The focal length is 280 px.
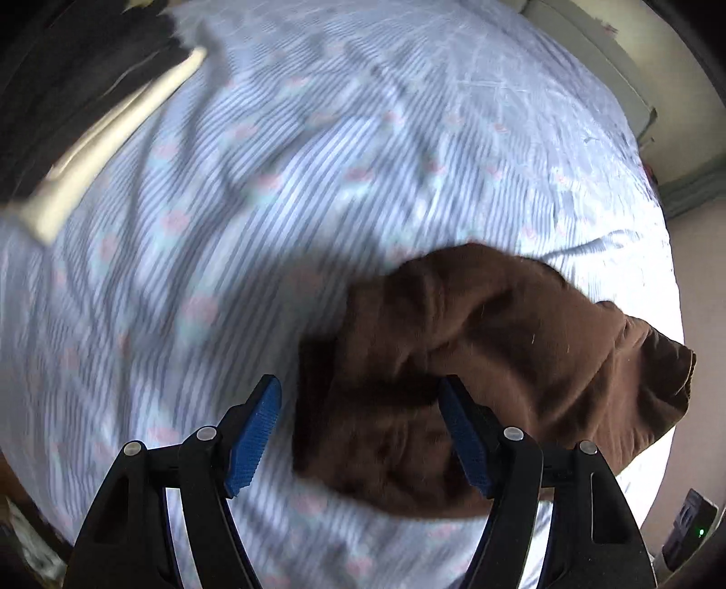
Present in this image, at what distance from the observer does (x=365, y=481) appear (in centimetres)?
11.9

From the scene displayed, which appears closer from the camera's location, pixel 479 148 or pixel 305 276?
pixel 305 276

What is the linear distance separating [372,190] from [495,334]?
0.126m

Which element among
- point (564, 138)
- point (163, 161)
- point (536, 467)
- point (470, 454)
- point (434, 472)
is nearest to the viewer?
point (536, 467)

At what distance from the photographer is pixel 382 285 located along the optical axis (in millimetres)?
123

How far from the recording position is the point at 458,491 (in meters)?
0.113

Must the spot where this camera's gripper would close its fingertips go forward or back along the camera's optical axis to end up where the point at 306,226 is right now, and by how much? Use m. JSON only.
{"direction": "forward", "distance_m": 0.036}

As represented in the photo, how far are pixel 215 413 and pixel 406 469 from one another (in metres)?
0.108

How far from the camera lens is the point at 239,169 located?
163 mm

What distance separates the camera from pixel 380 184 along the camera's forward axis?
0.185m

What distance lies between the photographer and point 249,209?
15.9 cm

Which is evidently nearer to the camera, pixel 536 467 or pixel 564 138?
pixel 536 467

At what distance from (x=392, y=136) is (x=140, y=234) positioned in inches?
8.08

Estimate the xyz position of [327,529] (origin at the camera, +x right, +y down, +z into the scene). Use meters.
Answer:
(-0.020, 0.143, 0.138)

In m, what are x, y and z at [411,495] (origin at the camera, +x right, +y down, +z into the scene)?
(0.026, 0.095, 0.117)

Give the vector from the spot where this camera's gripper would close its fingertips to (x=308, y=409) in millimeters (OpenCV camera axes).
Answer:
(-27, 20, 10)

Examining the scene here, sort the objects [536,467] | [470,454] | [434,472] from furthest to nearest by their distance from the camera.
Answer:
[434,472] > [470,454] > [536,467]

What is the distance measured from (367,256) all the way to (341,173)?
65 mm

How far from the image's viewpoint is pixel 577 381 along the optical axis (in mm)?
122

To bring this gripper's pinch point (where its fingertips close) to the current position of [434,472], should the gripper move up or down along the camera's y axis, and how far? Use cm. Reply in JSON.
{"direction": "down", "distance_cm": 4.4}

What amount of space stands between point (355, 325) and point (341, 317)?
46mm

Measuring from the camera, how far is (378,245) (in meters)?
0.176

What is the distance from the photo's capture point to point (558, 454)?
62 mm

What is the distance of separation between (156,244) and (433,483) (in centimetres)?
21.1

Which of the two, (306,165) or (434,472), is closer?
(434,472)

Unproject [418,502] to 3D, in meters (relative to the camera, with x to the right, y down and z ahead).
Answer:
(0.030, 0.100, 0.116)

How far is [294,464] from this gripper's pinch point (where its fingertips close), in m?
0.066
